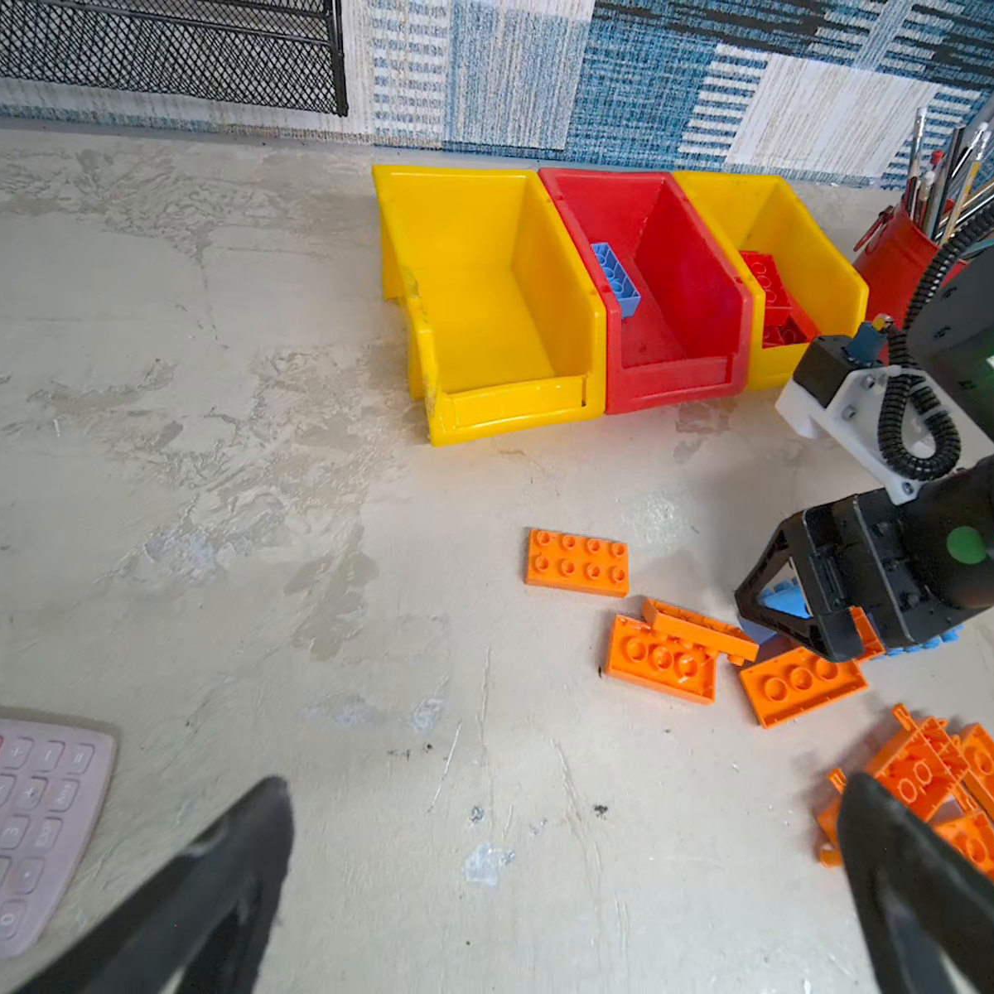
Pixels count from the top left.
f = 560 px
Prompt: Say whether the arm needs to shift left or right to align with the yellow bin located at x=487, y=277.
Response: left

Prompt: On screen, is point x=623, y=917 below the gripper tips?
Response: yes

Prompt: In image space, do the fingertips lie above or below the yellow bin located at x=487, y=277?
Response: below

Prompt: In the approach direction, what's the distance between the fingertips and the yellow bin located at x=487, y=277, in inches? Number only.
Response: 16.3

